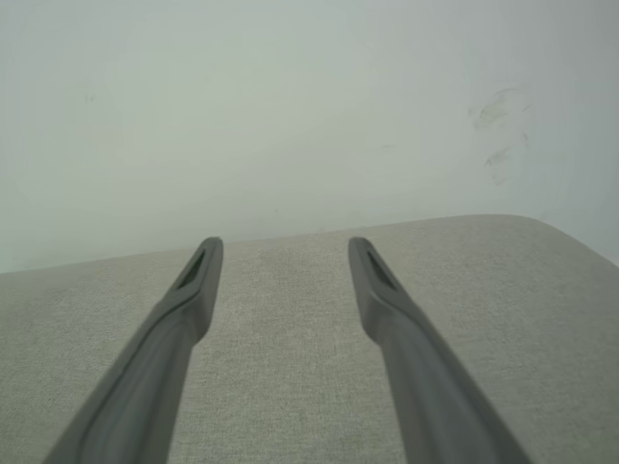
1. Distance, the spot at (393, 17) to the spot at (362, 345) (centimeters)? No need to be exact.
52 centimeters
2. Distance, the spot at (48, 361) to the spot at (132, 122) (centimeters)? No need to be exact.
45 centimeters
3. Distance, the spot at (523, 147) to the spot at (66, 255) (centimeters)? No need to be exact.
102 centimeters
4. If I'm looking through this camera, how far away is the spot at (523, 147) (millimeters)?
625 millimeters
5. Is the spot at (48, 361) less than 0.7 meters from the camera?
yes
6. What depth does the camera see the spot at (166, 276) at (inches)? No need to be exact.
16 inches
